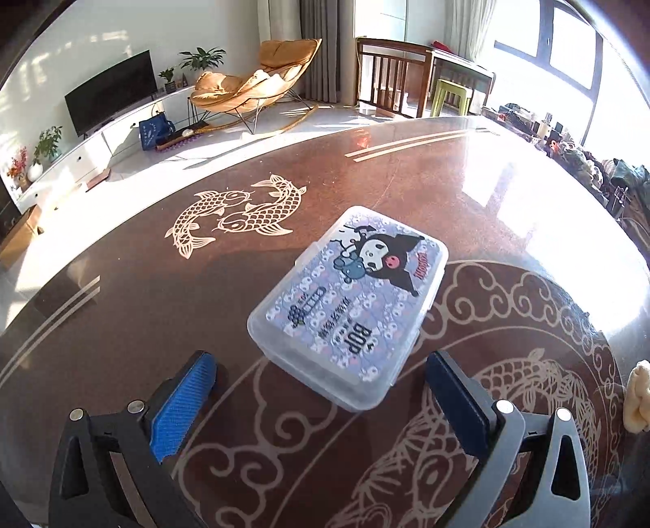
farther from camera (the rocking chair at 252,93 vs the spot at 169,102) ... spot at 169,102
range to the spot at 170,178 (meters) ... 1.248
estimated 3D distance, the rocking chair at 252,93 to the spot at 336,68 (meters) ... 1.131
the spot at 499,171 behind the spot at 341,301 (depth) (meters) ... 0.152
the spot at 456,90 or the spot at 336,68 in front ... spot at 456,90
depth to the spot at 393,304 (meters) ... 0.099
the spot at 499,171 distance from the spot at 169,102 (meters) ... 2.443
